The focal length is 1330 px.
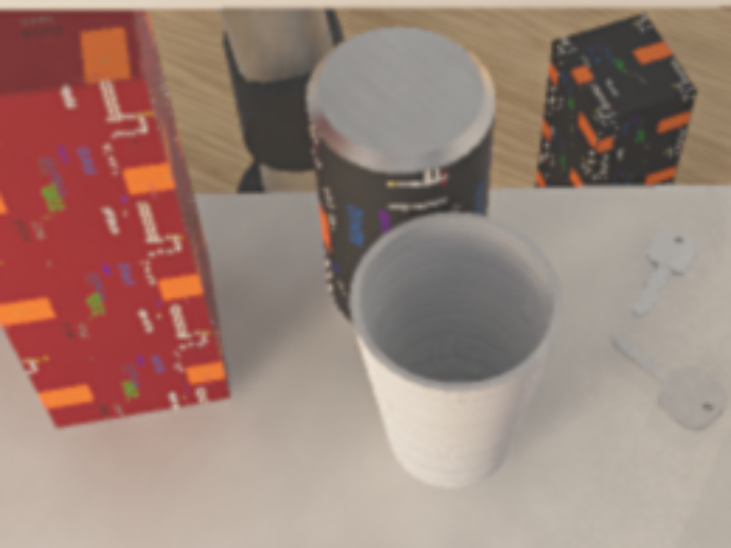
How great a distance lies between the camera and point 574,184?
0.88 meters

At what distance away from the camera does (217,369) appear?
0.52 meters

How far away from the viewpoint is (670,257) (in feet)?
1.88

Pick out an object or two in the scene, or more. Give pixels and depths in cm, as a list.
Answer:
- box [66, 198]: 42.5 cm

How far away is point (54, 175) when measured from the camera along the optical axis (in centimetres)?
41.6

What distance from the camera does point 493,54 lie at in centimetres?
109.1

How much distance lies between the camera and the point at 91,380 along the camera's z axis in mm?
515
